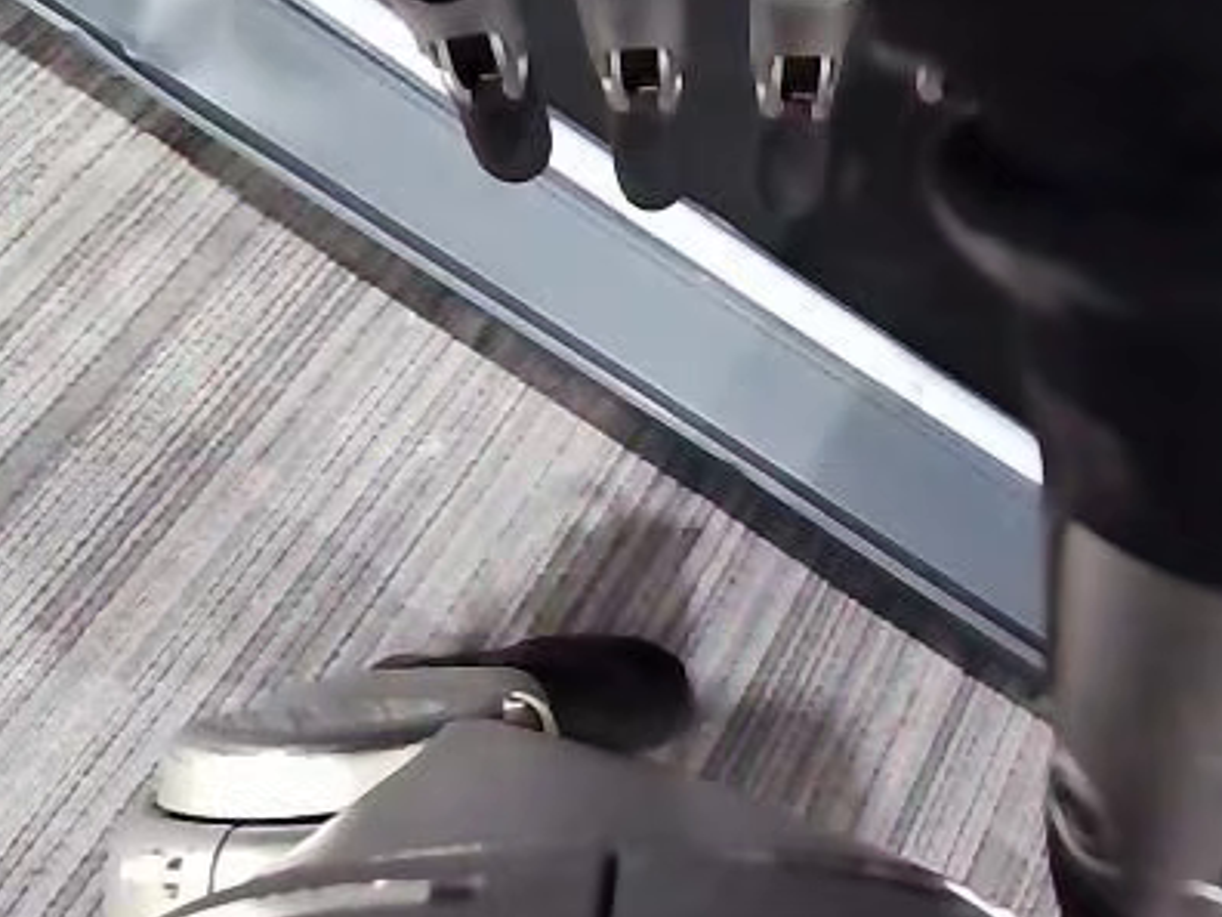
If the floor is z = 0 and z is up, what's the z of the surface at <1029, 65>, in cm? 52.3
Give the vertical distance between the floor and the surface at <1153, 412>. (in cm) 51.3
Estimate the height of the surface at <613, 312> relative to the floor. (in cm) 13.6
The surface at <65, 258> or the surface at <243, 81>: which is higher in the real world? surface at <243, 81>
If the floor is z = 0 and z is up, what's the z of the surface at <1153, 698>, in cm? 49.5
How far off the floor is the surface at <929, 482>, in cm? 14.0
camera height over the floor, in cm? 56.9
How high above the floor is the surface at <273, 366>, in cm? 0.0
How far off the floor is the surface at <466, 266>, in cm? 13.1
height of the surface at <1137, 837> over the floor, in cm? 48.3
